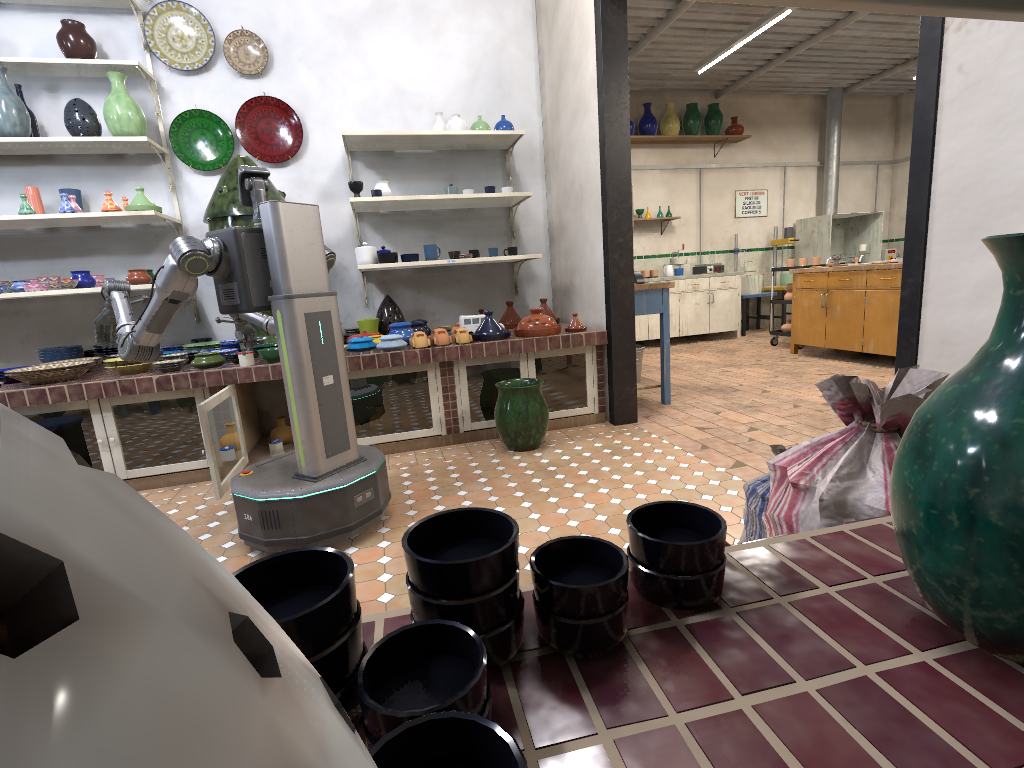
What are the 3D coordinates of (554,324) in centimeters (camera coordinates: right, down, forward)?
(25.4, -35.5, 306.6)

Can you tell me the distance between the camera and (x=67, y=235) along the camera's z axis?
319.5cm

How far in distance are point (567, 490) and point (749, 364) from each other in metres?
3.33

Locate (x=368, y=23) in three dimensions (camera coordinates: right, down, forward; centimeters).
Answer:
(-95.3, -239.5, 341.2)

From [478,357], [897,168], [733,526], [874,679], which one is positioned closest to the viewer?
[874,679]

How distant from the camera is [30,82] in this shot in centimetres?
302.5

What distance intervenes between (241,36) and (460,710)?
13.479 feet

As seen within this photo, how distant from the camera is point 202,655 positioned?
62 mm

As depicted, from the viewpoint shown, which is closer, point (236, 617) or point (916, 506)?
point (236, 617)

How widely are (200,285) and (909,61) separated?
7.89 meters

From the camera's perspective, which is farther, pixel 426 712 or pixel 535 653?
pixel 535 653

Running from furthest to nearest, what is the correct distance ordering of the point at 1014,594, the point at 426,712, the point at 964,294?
the point at 964,294, the point at 1014,594, the point at 426,712

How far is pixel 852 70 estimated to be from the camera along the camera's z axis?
6289 mm

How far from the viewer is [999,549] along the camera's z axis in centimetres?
36.9

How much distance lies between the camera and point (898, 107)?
7.44m

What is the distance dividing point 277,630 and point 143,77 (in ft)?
13.82

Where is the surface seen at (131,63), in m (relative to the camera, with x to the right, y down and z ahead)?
(-2.170, -1.828, 2.929)

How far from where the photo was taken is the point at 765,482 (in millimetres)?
1378

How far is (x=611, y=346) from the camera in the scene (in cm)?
311.1

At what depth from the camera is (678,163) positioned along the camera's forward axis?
675.6cm

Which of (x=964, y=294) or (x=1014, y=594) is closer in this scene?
(x=1014, y=594)

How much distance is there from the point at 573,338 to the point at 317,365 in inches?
63.70

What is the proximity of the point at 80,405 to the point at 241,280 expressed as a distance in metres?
1.50
